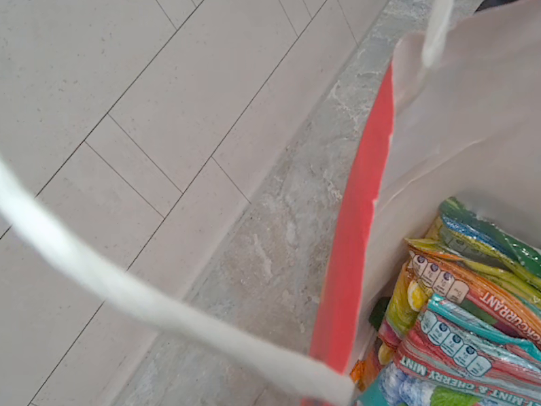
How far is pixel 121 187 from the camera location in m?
0.55

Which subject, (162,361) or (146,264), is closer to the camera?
(162,361)

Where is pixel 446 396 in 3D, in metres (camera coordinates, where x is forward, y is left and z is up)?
(0.237, -0.100, -0.103)

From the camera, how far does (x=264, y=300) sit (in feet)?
1.65

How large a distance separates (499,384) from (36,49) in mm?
484

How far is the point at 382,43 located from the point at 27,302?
22.45 inches

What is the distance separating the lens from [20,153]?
0.48 metres

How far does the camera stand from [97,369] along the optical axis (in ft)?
1.77

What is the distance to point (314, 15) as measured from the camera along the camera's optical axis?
704 mm

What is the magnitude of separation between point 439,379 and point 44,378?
438 millimetres

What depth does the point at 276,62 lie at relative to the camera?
670 mm

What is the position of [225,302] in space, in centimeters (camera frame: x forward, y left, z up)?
(53.7, 5.1, -11.3)

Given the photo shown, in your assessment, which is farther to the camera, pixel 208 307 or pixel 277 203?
pixel 277 203

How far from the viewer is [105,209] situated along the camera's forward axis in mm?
535

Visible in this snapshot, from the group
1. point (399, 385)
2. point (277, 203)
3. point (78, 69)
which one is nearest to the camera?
point (399, 385)

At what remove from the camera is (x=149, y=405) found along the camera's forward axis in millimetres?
501

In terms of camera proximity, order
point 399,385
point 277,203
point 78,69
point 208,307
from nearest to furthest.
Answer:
point 399,385 < point 78,69 < point 208,307 < point 277,203

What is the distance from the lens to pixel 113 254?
543mm

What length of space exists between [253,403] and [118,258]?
232 mm

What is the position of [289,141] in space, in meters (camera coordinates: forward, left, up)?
(0.682, -0.031, 0.079)

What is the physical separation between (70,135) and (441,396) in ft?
1.42

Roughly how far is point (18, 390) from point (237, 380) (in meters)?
0.23

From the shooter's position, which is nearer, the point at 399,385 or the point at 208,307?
the point at 399,385
